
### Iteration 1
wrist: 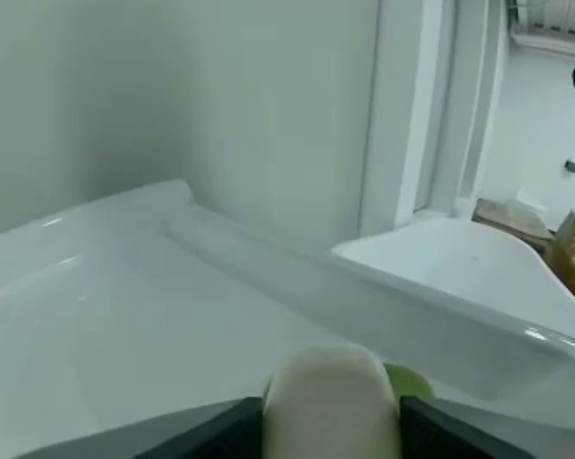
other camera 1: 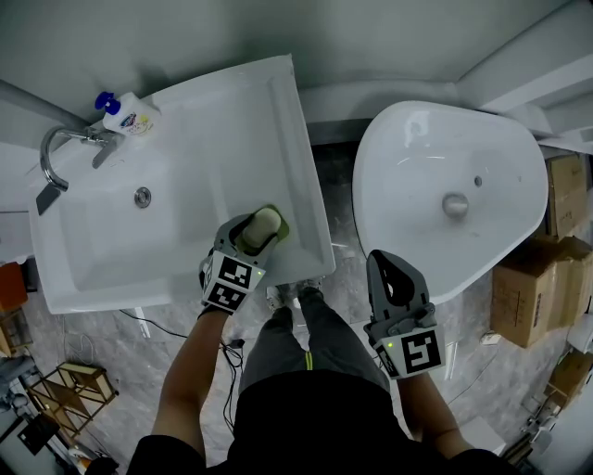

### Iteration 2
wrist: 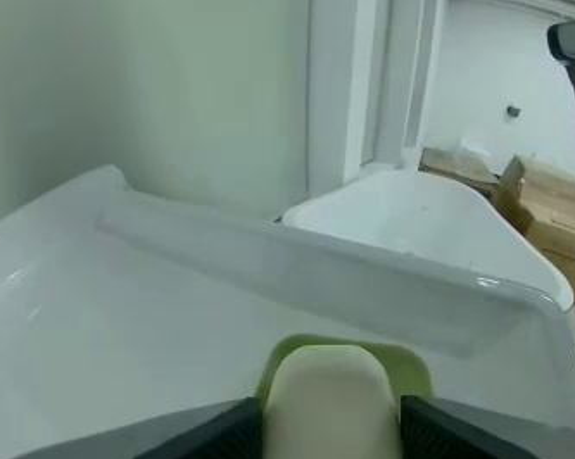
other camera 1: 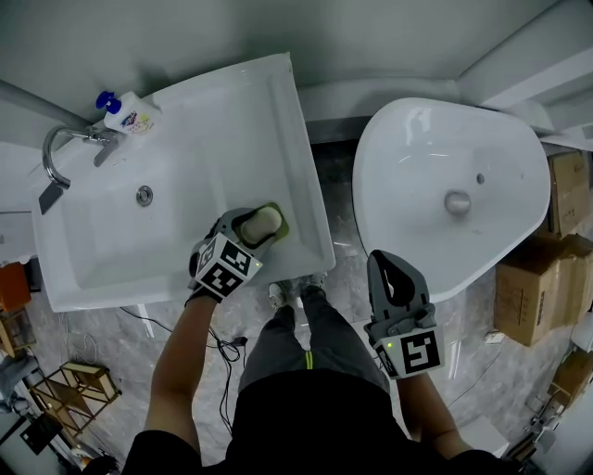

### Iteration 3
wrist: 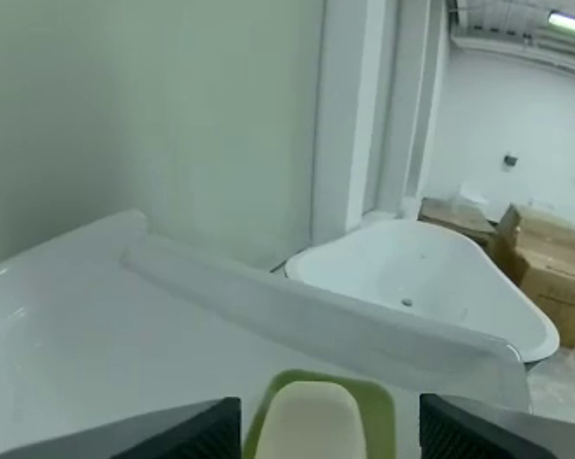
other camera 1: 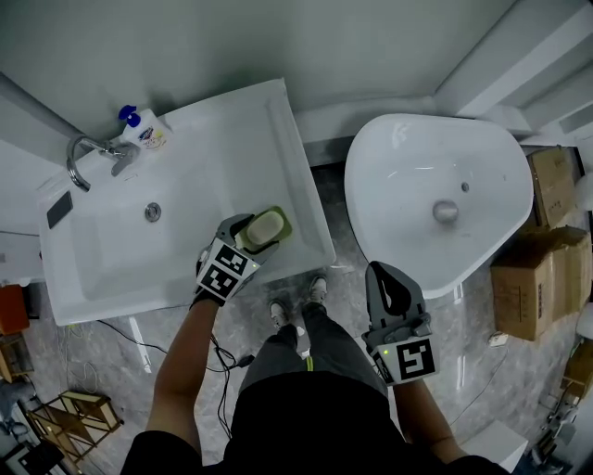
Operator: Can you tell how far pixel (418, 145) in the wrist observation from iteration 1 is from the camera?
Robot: 101.3 cm.
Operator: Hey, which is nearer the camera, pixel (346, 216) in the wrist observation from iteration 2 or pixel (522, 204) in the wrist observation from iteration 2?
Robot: Pixel (346, 216) in the wrist observation from iteration 2.
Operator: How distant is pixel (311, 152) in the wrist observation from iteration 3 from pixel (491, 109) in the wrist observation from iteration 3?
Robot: 373.9 cm.
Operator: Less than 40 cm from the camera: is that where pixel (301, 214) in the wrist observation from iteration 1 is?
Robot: No.
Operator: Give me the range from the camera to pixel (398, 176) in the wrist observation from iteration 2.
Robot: 139.3 cm.
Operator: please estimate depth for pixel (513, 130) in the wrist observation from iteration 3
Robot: 291.2 cm.
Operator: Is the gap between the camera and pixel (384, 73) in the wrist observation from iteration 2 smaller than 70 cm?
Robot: No.
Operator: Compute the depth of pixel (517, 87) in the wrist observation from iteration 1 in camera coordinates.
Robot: 263.6 cm.
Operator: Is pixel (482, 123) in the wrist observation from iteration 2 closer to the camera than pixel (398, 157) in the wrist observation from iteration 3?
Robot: No.
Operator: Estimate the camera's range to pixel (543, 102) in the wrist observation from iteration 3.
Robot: 258.7 cm.
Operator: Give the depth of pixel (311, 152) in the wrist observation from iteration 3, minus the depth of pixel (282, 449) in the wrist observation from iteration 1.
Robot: 99.8 cm.
